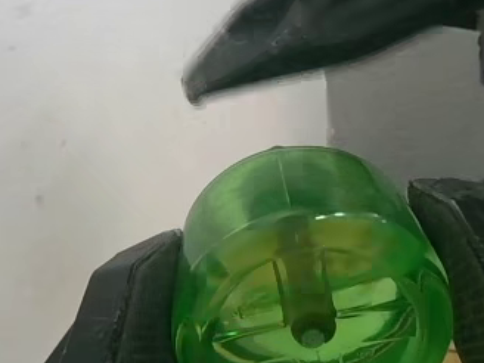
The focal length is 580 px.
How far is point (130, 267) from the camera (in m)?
0.086
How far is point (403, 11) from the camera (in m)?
0.093
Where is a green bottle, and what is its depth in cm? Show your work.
Location: (315, 320)
Edges: (177, 290), (447, 290)
Apparent span = 447 − 177 = 270 px
Physical span ≈ 4.0 cm
Depth = focal length × physical span / apparent span = 580 × 4.0 / 270 = 8.6 cm
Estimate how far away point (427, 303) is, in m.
0.087
